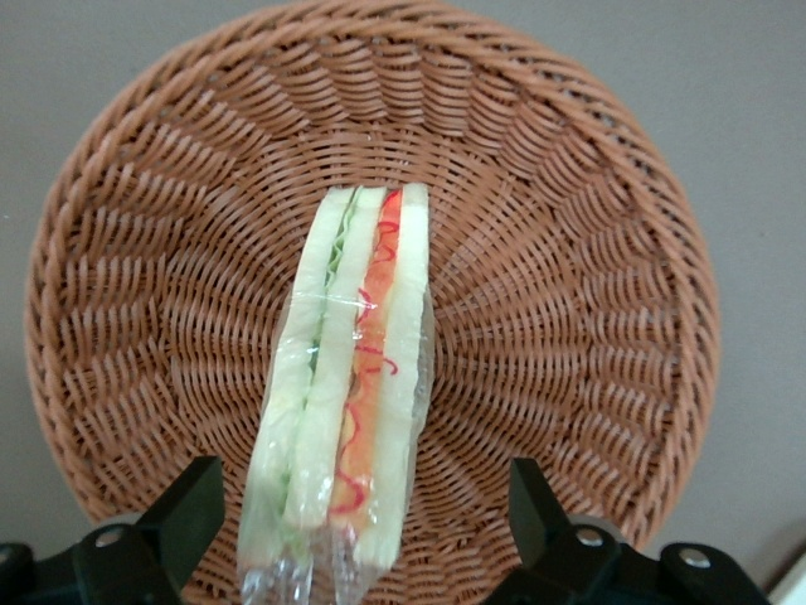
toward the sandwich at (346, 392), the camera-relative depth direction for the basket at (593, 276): closer
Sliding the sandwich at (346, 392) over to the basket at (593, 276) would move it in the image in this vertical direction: up.
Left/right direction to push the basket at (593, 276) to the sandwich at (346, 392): left.
